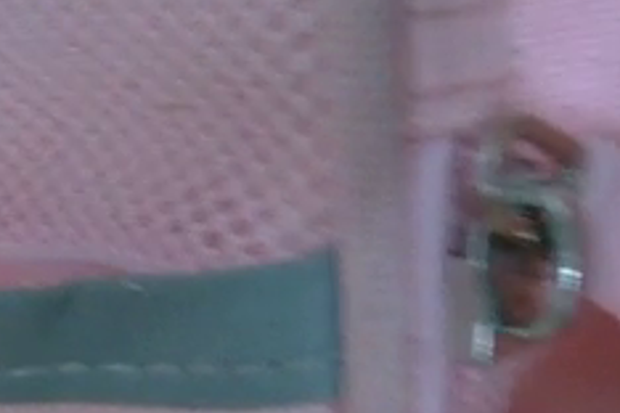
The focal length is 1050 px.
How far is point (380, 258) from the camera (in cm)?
7.9
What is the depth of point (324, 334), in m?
0.081
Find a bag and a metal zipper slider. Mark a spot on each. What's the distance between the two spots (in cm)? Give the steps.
Bag: at (268, 168), depth ≈ 8.0 cm
Metal zipper slider: at (523, 226), depth ≈ 8.0 cm
Offset in the image plane ≈ 2.0 cm
Depth offset = 8.0 - 8.0 = 0.0 cm
Straight-line distance = sqrt(offset in the image plane^2 + depth offset^2) = sqrt(2.0^2 + 0.0^2) = 2.0 cm
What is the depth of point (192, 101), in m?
0.081
